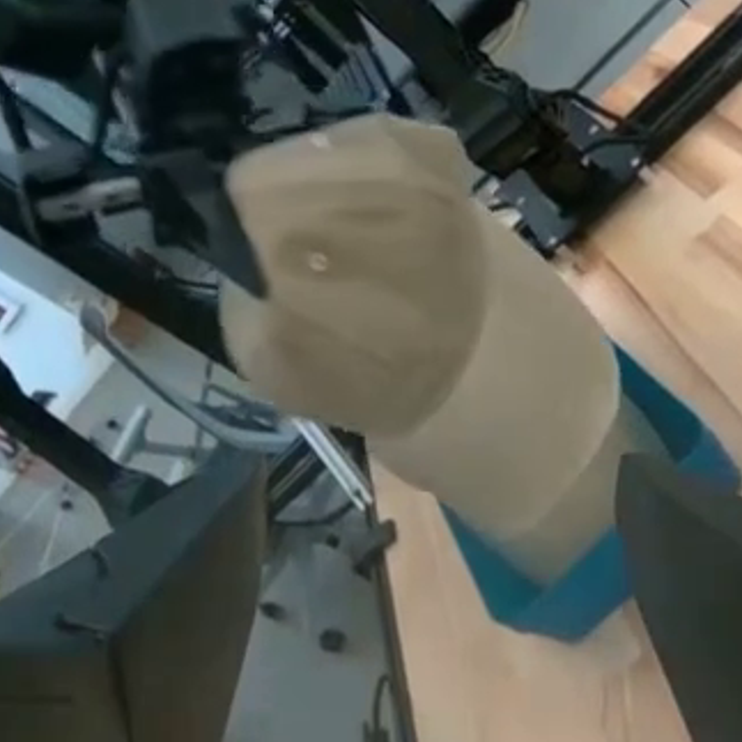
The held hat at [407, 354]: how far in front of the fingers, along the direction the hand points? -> 0.228m
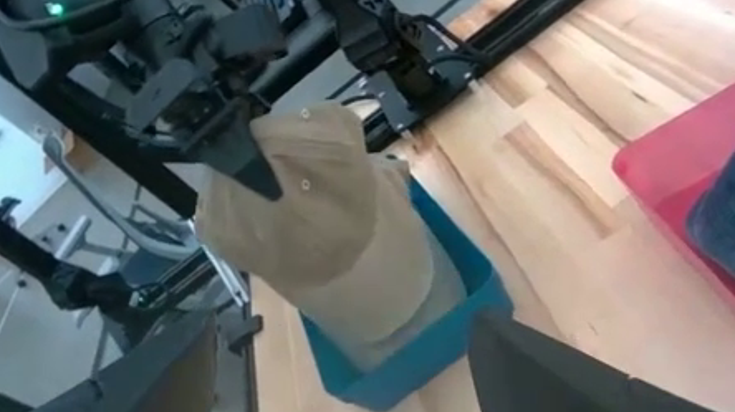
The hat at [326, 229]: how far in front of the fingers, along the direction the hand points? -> 0.317m
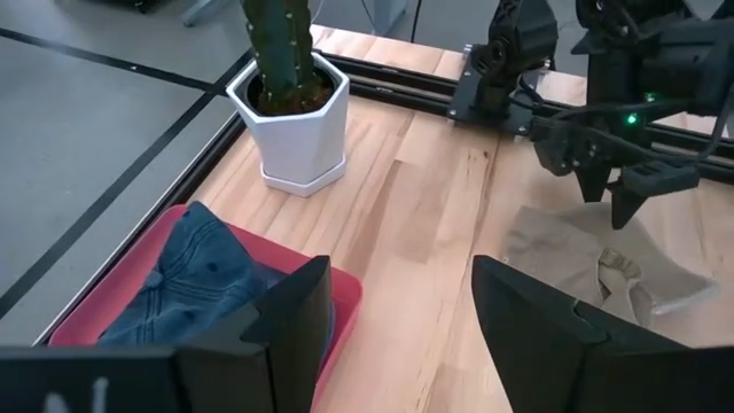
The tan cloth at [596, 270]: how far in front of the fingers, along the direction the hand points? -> 0.290m
